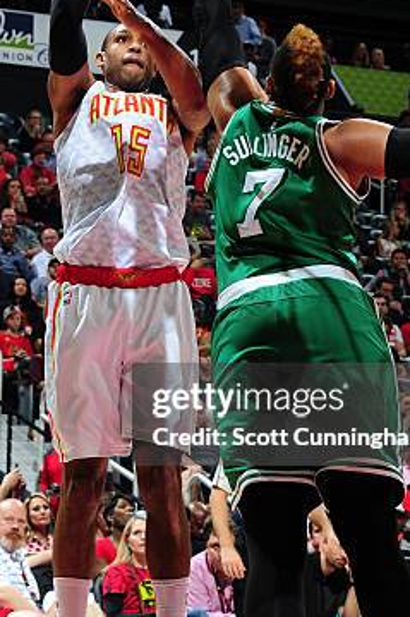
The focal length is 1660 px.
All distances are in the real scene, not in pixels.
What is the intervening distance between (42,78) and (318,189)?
1749 cm

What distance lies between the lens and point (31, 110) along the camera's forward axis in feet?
68.7

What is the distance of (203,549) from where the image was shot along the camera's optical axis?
10.9m

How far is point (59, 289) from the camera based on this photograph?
6060 millimetres

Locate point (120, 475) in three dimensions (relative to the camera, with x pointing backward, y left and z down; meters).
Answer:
(-13.77, 0.69, 1.37)

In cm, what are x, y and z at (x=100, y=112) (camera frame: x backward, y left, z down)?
(-598, 38, -71)

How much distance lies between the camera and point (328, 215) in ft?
16.2

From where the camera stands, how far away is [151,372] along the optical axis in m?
5.95

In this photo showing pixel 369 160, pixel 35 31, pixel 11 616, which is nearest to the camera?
pixel 369 160

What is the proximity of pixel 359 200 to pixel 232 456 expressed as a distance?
86 cm

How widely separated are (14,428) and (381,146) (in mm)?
10038

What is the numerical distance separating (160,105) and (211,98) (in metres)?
0.79

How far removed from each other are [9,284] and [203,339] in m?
2.31

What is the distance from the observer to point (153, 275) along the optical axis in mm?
6013

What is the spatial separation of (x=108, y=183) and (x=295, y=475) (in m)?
1.61

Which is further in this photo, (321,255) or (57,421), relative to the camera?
(57,421)

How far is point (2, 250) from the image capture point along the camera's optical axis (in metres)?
15.9

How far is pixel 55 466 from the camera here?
12.3m

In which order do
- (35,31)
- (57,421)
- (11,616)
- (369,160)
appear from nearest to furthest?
(369,160), (57,421), (11,616), (35,31)

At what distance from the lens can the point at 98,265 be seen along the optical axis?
597 cm

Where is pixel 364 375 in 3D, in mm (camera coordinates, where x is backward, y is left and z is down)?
(-4885, -468, 196)

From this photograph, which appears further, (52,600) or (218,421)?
(52,600)

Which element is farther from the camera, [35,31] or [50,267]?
[35,31]
